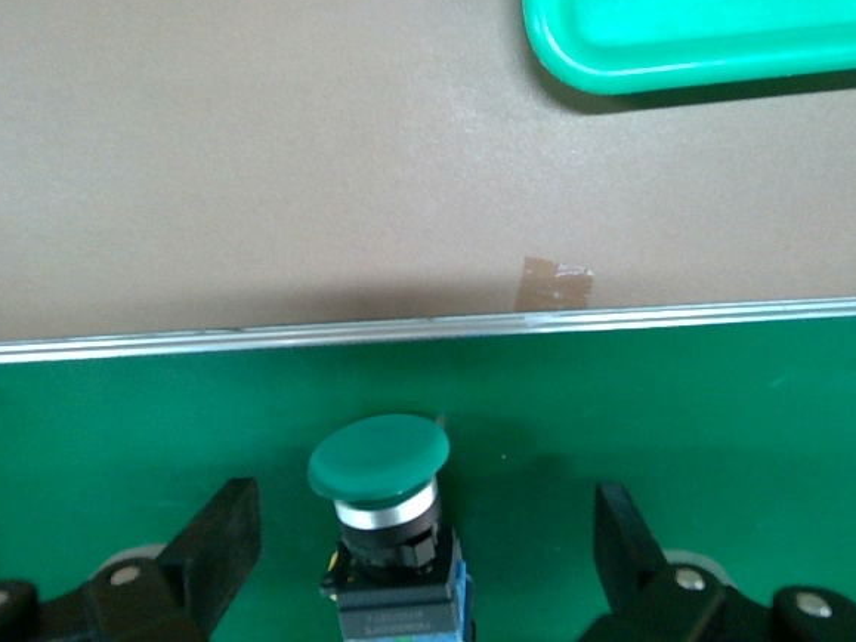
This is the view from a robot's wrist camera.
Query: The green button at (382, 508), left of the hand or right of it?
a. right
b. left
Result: b
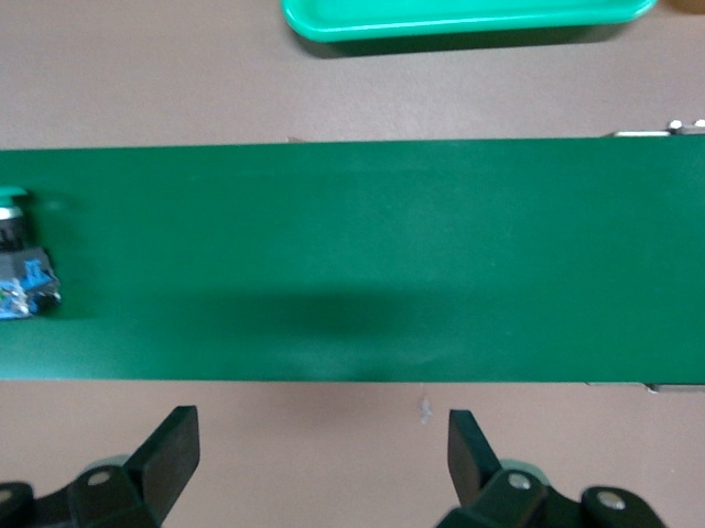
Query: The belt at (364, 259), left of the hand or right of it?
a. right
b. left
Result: a
